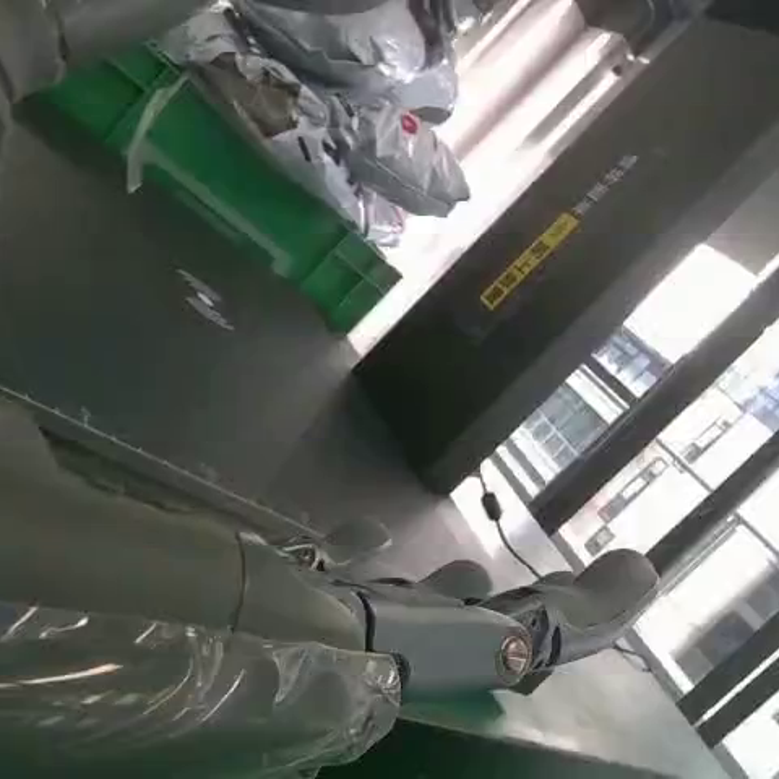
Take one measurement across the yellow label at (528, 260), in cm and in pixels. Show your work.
Real size ≈ 9.2 cm
Opposite edges: (484, 305), (573, 216)
Apparent size = √((573 - 484)² + (305 - 216)²) = 126 px
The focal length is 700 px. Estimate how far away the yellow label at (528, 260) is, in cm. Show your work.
Distance from the camera = focal length × real size / apparent size = 700 × 9.2 / 126 = 51.1 cm
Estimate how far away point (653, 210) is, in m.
0.47
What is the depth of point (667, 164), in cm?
48.5
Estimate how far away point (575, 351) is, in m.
0.48
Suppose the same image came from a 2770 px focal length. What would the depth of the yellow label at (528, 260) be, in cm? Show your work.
Distance from the camera = focal length × real size / apparent size = 2770 × 9.2 / 126 = 202.3 cm
